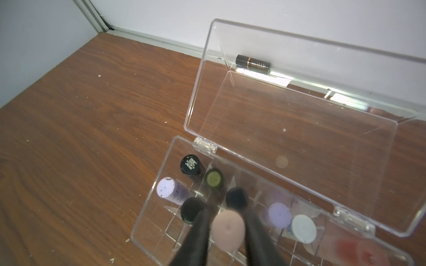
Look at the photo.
Looking down the gripper's axis, the fingertips are behind the organizer @ (150, 240) by 5.1 cm.
For the arm to point straight at the organizer @ (150, 240), its up/down shift in the gripper's own frame is 11.4 cm down.
To line the gripper up with the organizer @ (150, 240), it needs to move 9.2 cm left.
